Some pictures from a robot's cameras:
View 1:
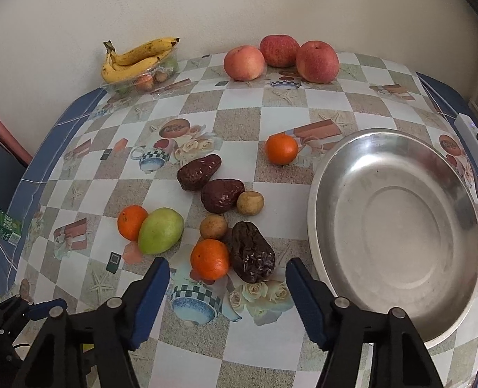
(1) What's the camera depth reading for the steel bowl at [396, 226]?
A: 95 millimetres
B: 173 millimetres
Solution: B
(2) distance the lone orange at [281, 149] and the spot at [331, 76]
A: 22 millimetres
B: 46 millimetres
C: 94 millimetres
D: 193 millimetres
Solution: D
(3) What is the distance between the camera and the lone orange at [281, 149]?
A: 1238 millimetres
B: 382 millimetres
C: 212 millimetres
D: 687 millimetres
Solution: C
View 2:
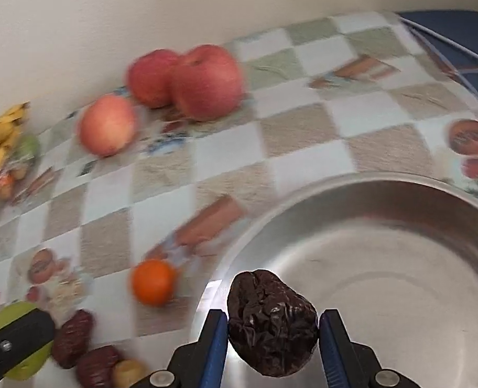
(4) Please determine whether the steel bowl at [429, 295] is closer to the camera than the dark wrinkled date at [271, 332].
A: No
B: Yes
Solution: A
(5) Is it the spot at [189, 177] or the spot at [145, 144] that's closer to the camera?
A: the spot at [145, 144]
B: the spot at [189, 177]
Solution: B
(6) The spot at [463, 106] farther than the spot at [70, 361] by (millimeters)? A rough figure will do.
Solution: 32 millimetres
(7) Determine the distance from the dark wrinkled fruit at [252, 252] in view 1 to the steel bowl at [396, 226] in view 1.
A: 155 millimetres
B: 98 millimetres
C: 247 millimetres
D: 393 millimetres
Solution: A
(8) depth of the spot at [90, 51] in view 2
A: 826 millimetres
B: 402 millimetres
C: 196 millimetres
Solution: B
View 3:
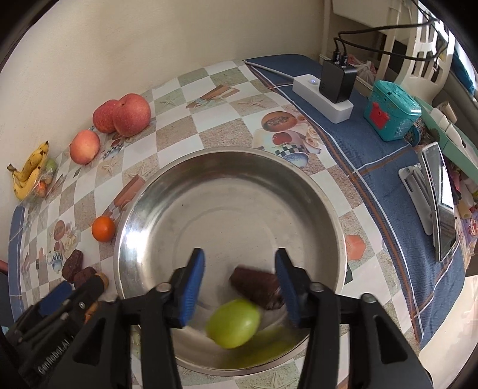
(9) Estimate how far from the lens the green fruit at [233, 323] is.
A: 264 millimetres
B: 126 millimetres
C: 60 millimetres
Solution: B
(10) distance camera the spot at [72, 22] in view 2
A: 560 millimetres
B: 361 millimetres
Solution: B
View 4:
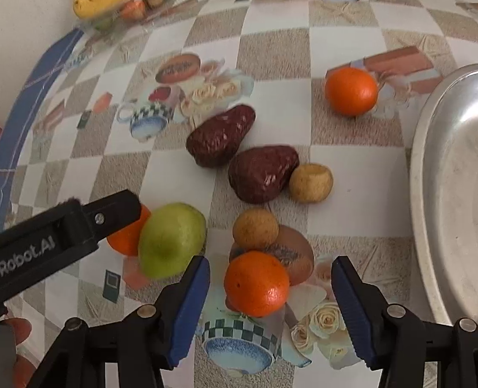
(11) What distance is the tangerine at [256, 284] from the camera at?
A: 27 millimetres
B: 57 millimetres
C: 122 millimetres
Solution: C
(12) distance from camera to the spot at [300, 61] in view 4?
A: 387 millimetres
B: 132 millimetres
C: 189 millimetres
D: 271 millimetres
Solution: C
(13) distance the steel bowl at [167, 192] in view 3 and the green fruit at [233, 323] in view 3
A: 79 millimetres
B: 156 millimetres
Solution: B
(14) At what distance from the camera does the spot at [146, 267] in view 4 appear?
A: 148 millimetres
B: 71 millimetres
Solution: A
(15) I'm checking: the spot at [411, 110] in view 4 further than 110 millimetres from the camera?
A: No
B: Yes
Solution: B
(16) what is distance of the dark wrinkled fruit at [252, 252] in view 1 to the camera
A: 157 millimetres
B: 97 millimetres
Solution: A
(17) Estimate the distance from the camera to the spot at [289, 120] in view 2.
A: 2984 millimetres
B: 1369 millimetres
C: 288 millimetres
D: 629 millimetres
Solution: C
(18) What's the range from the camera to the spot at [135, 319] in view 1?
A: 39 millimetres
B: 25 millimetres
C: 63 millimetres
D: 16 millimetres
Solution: C
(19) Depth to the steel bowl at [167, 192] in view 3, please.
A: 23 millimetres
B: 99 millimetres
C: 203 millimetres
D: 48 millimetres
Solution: C
